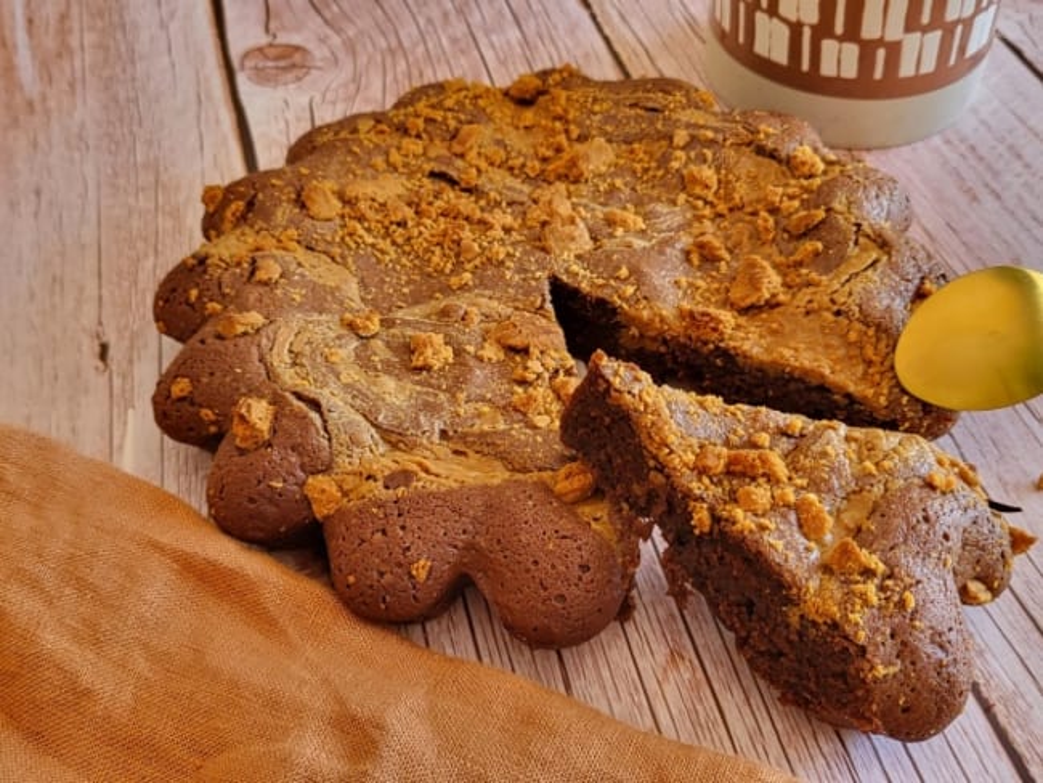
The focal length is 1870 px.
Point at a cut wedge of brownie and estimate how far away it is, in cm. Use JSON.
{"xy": [809, 543], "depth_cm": 45.6}
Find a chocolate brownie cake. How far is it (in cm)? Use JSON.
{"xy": [488, 320], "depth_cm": 52.4}
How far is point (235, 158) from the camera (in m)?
0.64
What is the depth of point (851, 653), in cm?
44.5
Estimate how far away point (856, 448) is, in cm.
47.5
